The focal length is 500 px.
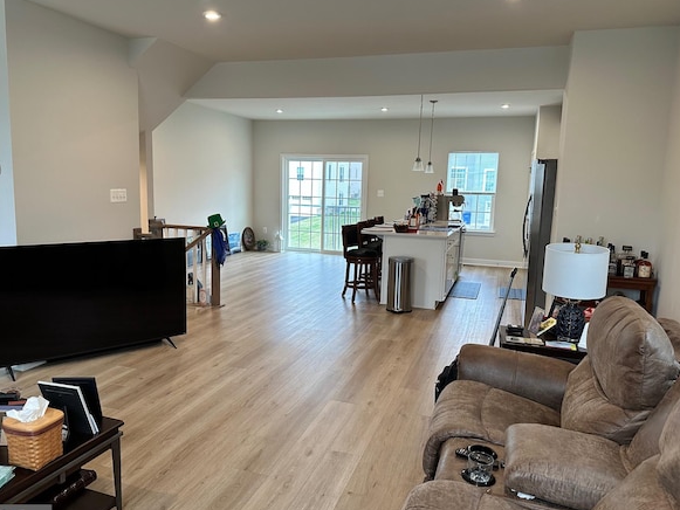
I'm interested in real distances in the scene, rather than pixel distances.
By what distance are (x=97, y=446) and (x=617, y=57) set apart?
4.73 metres

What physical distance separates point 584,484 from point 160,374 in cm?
314

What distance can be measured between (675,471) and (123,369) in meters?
3.73

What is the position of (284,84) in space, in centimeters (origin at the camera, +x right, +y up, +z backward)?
(-63, 196, -578)

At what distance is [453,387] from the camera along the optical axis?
8.29ft

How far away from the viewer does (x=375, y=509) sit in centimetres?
235

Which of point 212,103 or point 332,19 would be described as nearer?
point 332,19

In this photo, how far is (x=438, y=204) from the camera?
7.69m

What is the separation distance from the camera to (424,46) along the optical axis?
16.3ft

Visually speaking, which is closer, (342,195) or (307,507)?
(307,507)

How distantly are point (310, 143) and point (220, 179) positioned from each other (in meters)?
2.07

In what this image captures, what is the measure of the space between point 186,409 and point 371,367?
1528mm

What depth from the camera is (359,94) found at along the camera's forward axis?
18.4 ft

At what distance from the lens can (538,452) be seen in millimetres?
1700

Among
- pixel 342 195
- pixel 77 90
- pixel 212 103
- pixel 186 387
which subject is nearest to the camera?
pixel 186 387

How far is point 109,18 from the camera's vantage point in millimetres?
4224

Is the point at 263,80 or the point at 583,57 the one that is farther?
the point at 263,80

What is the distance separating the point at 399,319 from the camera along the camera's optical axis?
5.66 m

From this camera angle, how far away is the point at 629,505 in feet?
4.43

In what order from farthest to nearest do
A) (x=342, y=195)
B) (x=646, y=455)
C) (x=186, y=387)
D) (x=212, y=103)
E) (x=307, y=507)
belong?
(x=342, y=195) > (x=212, y=103) > (x=186, y=387) > (x=307, y=507) > (x=646, y=455)

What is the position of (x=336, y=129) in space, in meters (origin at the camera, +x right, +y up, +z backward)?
(-0.07, 2.52, -10.07)

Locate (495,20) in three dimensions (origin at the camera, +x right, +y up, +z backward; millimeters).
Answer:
(1263, 1906, -4095)

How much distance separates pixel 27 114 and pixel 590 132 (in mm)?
4660
